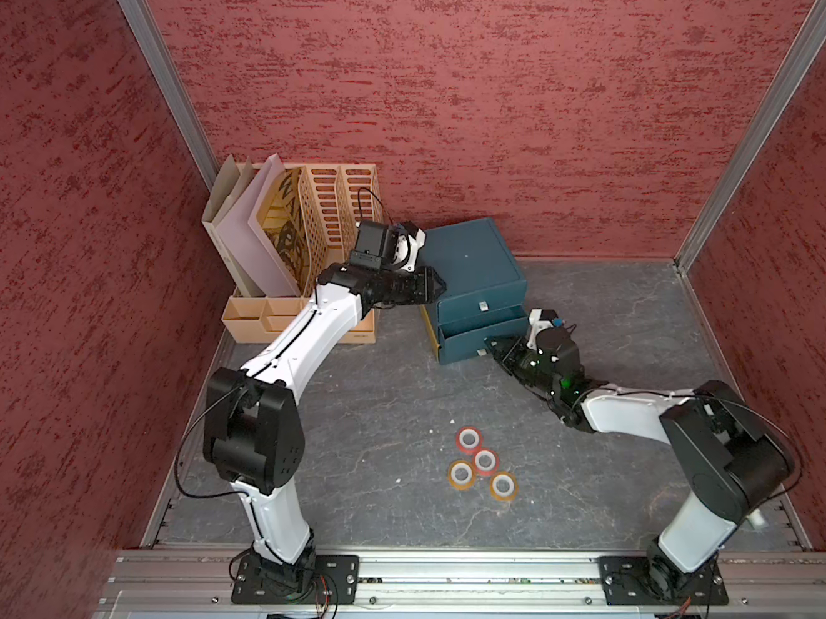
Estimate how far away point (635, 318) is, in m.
1.12
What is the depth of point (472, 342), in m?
0.91
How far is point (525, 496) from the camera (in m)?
0.85
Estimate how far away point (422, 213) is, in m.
1.16
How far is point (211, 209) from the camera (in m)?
0.90
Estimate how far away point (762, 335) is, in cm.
96.9
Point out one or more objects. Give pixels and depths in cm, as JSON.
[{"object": "pink folder", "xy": [235, 227], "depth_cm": 91.2}, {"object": "orange tape roll", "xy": [503, 486], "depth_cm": 85.9}, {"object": "yellow patterned book", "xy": [287, 217], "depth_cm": 102.9}, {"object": "aluminium front rail", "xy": [421, 584], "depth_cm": 76.7}, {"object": "beige folder", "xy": [232, 180], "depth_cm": 97.9}]
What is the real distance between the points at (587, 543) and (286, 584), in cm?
50.3
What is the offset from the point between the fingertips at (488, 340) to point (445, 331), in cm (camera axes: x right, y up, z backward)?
-9.0, 1.8, 1.8
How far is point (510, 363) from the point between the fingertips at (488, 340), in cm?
10.6
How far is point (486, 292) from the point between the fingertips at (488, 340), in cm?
11.3
